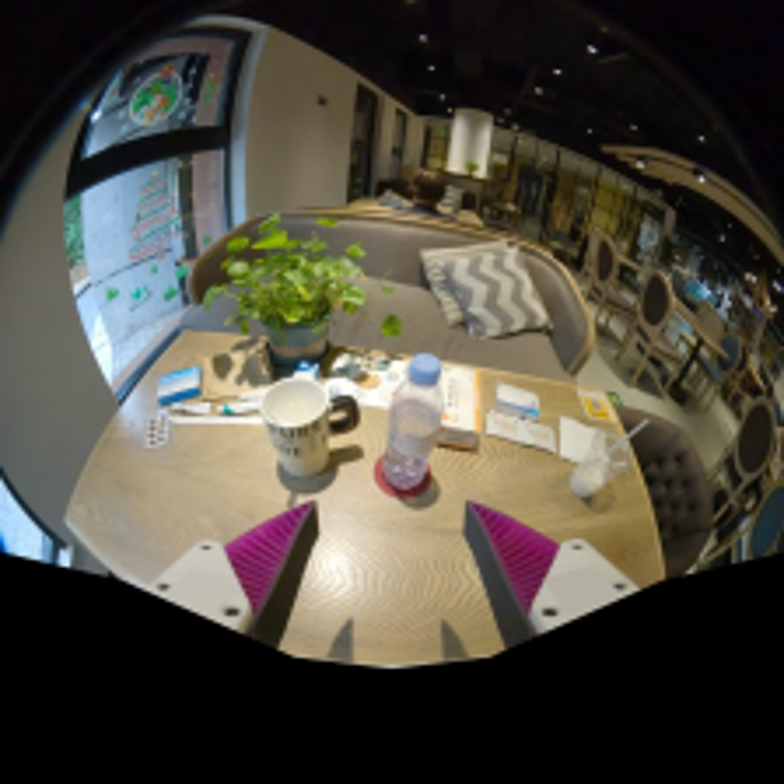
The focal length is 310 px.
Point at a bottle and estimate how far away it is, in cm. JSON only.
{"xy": [418, 404], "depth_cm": 32.5}
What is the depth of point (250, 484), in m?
0.41
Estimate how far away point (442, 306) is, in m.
1.30
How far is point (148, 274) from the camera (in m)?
0.98
